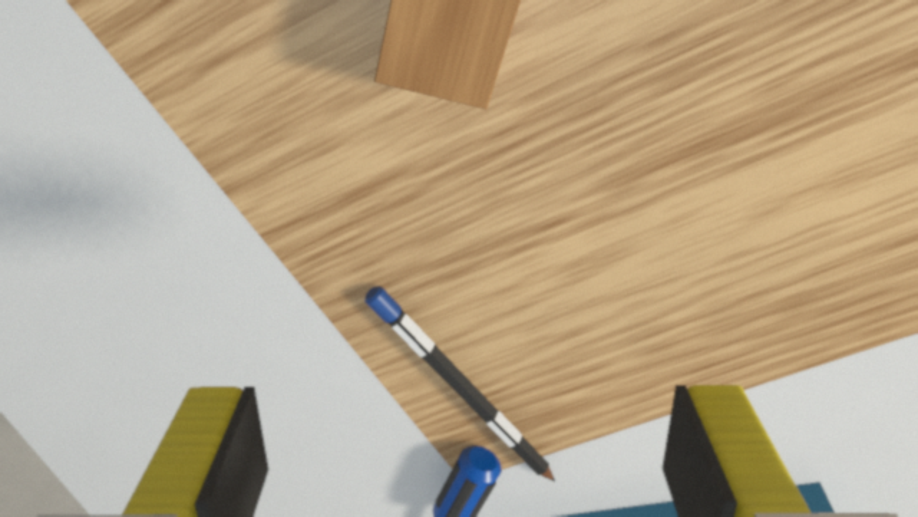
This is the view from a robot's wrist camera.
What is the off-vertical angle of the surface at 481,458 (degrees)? ~0 degrees.
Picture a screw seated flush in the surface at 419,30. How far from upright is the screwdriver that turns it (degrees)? ~0 degrees.
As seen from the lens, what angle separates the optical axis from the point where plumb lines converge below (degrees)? ~36 degrees.
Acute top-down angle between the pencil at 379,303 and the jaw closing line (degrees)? ~56 degrees.
